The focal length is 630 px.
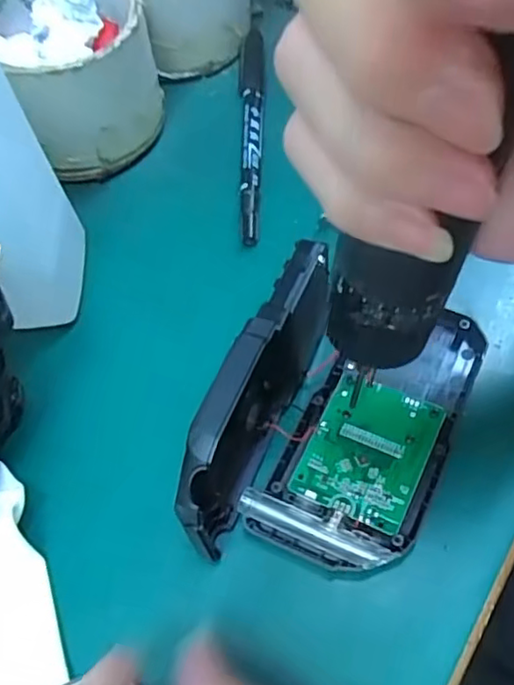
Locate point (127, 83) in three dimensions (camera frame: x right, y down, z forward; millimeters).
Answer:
(-56, -113, 300)

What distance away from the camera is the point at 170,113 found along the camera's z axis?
0.351 meters

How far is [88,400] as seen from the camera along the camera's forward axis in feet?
0.883

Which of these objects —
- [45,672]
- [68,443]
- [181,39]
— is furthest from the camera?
[181,39]

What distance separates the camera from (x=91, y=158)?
316 millimetres

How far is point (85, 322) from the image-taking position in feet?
0.940

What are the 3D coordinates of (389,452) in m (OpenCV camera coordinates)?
(0.051, 0.042, 0.234)

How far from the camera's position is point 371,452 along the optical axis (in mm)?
235

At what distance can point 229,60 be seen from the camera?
36.1 cm

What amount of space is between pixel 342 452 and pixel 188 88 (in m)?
0.223

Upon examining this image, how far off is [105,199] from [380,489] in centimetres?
19.7

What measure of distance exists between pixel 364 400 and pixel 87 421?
11.4 centimetres

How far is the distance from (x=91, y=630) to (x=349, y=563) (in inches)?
3.73

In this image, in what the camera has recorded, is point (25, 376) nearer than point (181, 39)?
Yes

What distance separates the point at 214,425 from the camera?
190mm

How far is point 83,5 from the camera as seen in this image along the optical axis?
308mm

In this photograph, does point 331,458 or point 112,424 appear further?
point 112,424

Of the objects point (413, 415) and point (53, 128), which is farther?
point (53, 128)

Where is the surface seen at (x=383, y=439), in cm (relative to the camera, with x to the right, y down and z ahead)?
(4.9, 3.8, 23.7)

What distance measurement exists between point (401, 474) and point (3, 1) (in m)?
0.282

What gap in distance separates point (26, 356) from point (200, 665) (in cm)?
15.6

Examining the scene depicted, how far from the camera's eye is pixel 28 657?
0.708ft

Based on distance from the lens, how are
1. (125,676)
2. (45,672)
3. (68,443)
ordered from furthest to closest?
(68,443) > (45,672) > (125,676)
